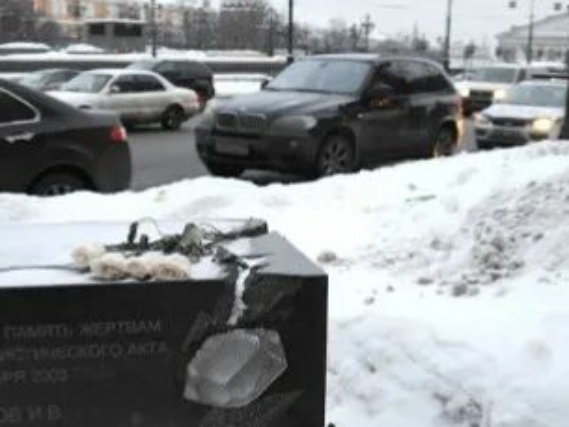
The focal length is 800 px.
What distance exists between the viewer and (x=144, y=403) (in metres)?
2.35

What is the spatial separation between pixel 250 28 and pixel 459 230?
7166cm

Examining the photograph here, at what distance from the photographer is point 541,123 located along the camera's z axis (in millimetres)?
14460

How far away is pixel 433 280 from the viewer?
5.00m

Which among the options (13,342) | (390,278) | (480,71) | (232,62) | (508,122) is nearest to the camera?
(13,342)

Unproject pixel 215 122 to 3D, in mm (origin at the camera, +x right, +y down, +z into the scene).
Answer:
(-900, -1185, 10515)

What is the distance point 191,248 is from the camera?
2.68m

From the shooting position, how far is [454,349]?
3880 millimetres

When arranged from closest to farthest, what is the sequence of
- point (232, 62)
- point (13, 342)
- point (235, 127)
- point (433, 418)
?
point (13, 342)
point (433, 418)
point (235, 127)
point (232, 62)

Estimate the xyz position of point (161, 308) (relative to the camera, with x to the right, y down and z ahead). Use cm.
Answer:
(-36, 28, 233)

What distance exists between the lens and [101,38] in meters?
56.8

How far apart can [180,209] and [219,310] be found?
4.86m

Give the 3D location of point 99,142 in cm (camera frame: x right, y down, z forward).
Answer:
(-174, -66, 756)

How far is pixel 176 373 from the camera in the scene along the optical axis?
92.5 inches

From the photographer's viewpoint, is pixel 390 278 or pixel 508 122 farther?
pixel 508 122

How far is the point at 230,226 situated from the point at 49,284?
37.4 inches

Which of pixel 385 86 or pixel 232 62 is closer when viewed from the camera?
pixel 385 86

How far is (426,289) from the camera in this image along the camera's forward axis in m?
4.79

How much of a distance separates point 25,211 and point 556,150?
4887 mm

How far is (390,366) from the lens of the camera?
3.96 meters

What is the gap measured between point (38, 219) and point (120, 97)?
13.6m

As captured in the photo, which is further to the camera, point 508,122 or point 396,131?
point 508,122

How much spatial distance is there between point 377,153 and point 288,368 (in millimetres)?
8738
